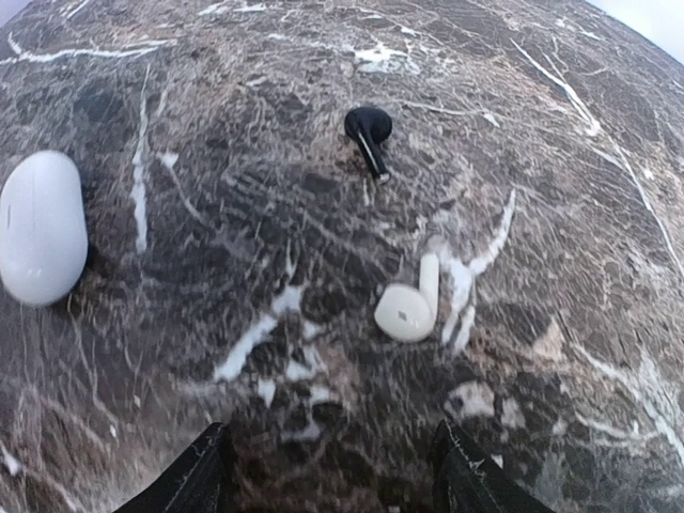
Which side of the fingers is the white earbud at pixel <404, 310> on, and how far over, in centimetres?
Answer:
Around 2.1 centimetres to the right.
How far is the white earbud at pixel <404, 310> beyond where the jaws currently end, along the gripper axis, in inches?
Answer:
About 1.1 inches along the axis.
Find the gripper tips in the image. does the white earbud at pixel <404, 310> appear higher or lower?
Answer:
In the image, the white earbud at pixel <404, 310> appears higher than the gripper tips.
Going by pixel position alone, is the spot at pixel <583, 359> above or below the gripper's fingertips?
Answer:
The spot at pixel <583, 359> appears above the gripper's fingertips in the 2D image.
